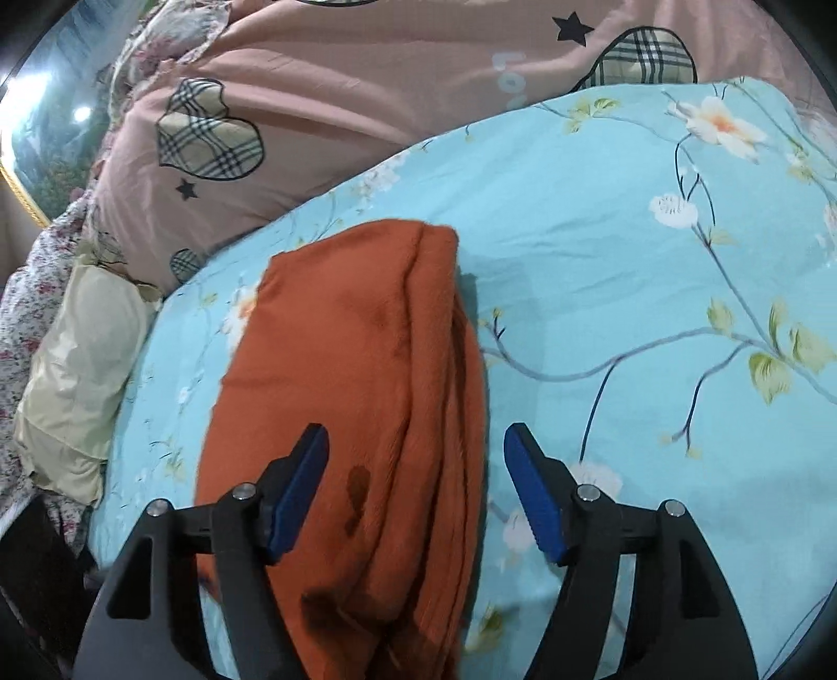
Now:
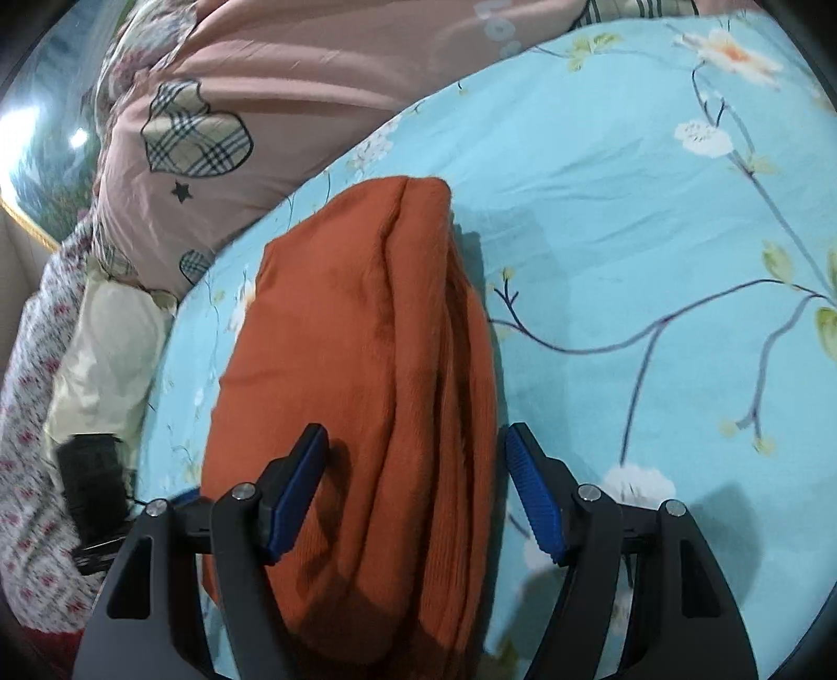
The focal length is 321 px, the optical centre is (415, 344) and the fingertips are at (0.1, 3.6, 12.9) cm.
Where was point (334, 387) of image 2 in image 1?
[344, 397]
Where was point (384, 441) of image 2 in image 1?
[397, 446]
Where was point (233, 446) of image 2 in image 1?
[233, 445]
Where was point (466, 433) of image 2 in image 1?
[462, 439]
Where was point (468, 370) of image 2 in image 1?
[464, 388]
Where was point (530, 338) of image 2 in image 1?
[511, 366]
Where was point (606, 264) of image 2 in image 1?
[579, 311]
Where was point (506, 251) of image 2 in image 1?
[497, 294]
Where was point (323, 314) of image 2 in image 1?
[340, 331]
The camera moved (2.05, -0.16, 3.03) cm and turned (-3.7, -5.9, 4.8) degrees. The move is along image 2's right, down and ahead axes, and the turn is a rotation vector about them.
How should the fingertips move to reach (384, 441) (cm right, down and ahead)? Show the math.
Match in image 1: (397, 446)
Lens distortion: small
With the camera's turn undone = (397, 446) rotated by (3.7, 5.9, -4.8) degrees = (438, 423)
Disparity in x = 438 - 384 = 54 px
Pixels from centre = 438 - 415 = 23 px
Depth = (focal length · move right - pixels from centre · move ahead) / disparity = (321 · 2.05 - 23 · 3.03) / 54 = (658.05 - 69.69) / 54 = 588.36 / 54 = 10.9 cm
Right of the camera = (x - centre x) · depth / focal length = (384 - 415) · 10.9 / 321 = -1.1 cm
Down from the camera = (y - centre y) · depth / focal length = (441 - 344) · 10.9 / 321 = 3.3 cm
Offset = (right, down, depth) - fingertips = (-1.1, 3.3, 10.9) - (0.1, 3.6, 12.9) = (-1.2, -0.3, -2.0) cm
If I closed now, would that point be between the fingertips? yes
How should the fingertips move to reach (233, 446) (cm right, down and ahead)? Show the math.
Match in image 1: (233, 445)
Lens distortion: too large to triangulate
Estimated depth ≈ 16.7 cm
Right of the camera ≈ -11.2 cm
Down from the camera ≈ 6.3 cm
Offset = (right, down, depth) - fingertips = (-11.2, 6.3, 16.7) - (0.1, 3.6, 12.9) = (-11.3, 2.7, 3.8) cm
If I closed now, would that point be between the fingertips? no
